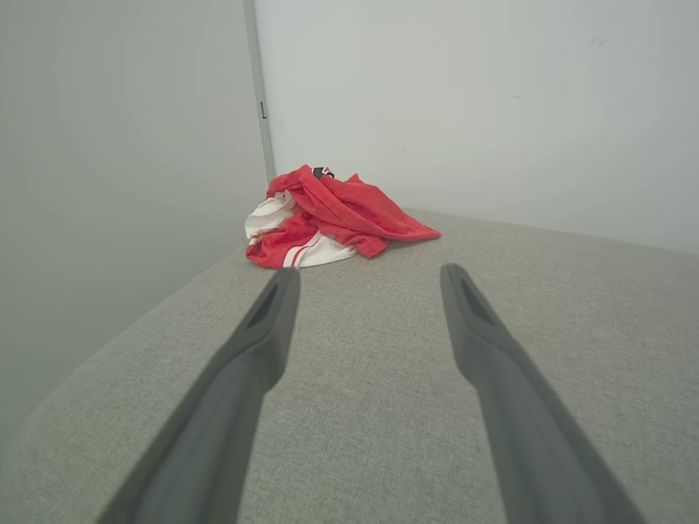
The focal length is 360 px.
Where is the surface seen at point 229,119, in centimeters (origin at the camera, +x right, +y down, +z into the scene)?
(-24.3, -29.1, 74.4)

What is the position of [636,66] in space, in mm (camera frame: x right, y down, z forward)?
(450, -309, 494)

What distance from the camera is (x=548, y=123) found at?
0.587 metres

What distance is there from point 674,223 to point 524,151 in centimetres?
29.4

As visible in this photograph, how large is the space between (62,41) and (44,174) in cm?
17.3

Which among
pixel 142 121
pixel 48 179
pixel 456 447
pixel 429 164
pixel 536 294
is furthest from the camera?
pixel 429 164

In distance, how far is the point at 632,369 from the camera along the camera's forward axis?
0.802 ft

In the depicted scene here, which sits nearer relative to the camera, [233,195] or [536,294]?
[536,294]

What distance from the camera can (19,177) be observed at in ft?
1.514

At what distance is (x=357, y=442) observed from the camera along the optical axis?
227mm

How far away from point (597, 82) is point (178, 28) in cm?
70.3

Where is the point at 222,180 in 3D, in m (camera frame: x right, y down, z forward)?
(-0.260, -0.168, 0.759)

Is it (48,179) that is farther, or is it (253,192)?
(253,192)

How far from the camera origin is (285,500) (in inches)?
8.15

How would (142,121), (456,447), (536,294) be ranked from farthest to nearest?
(142,121)
(536,294)
(456,447)

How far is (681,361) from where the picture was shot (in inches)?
9.68

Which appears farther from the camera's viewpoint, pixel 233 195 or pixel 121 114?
pixel 233 195

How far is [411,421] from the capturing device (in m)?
0.234

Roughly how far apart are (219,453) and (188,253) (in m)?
0.721

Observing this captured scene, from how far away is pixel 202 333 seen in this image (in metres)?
0.329

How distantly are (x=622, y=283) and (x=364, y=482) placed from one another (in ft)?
1.042

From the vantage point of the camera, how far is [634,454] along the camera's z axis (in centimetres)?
19.7

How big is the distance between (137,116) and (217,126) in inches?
6.53
